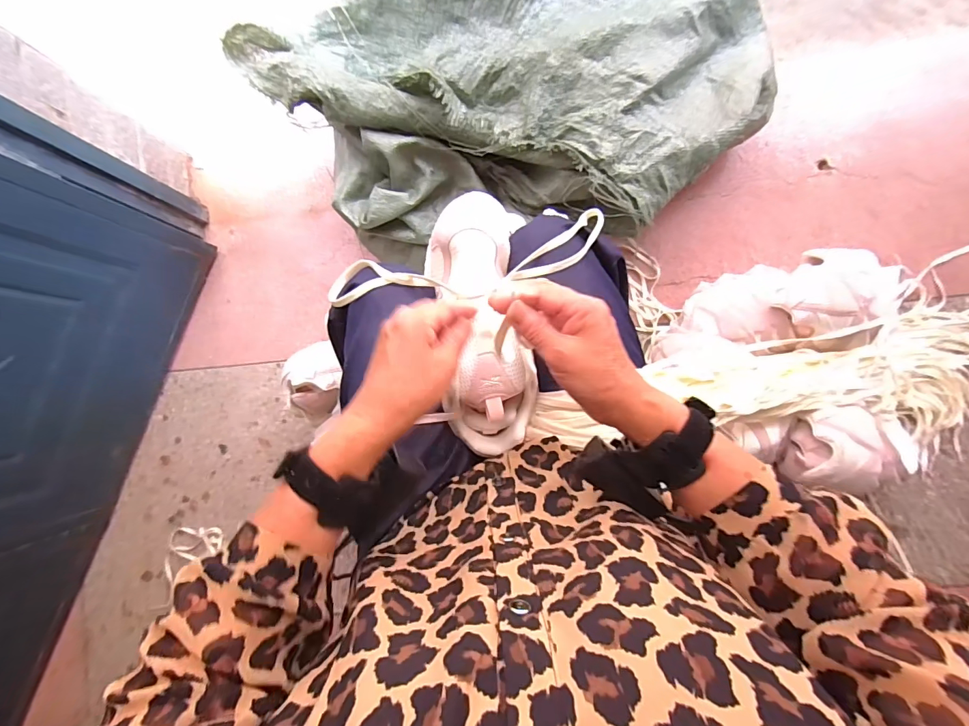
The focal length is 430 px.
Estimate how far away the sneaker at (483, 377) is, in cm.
47.2
